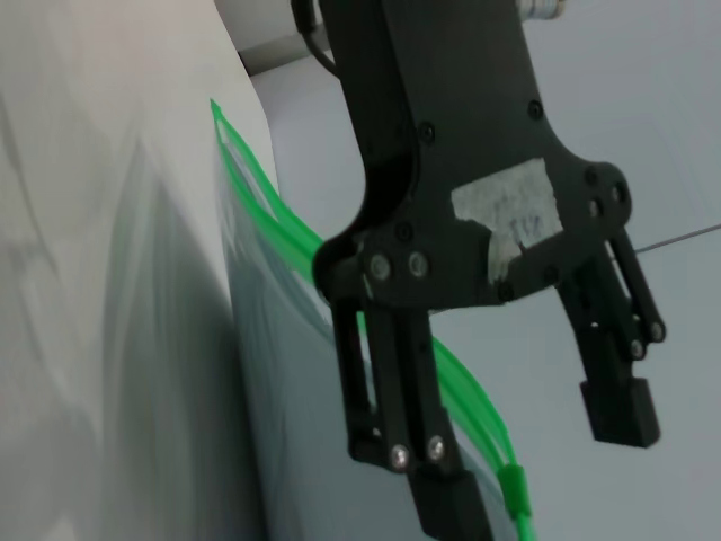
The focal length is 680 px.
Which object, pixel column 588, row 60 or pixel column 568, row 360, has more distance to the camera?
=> pixel column 588, row 60
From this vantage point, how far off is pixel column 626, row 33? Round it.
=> 0.67m
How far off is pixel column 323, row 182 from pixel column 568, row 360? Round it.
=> 0.32m
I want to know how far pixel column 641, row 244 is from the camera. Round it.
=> 0.54m
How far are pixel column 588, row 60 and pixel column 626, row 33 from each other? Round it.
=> 0.05m
